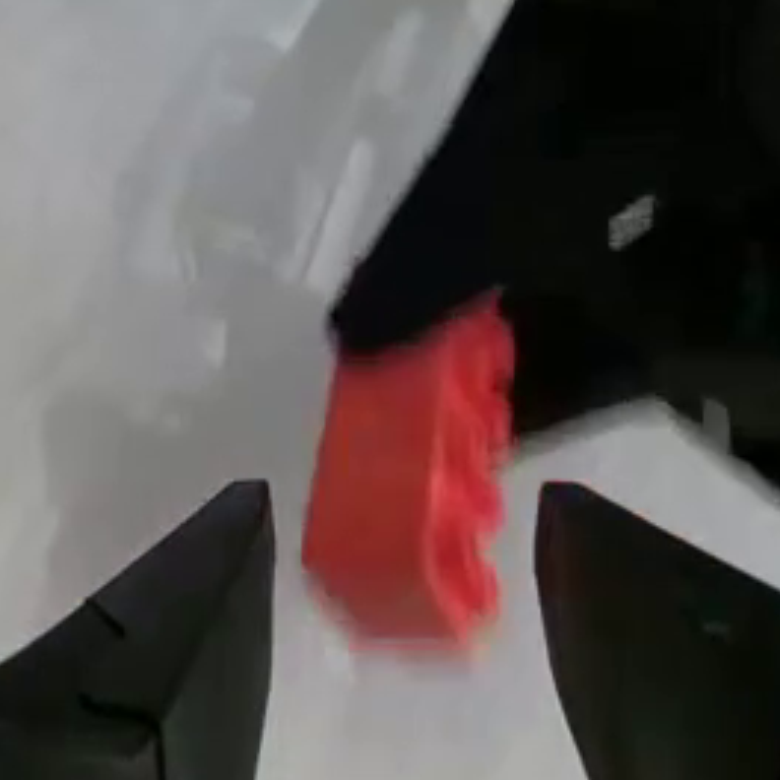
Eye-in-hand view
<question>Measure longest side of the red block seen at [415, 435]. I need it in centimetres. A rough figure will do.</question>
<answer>5 cm</answer>
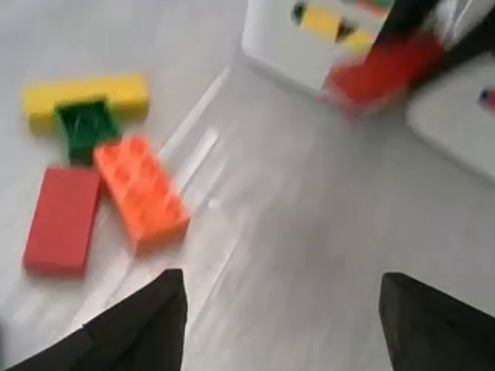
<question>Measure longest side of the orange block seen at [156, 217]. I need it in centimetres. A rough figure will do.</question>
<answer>6 cm</answer>
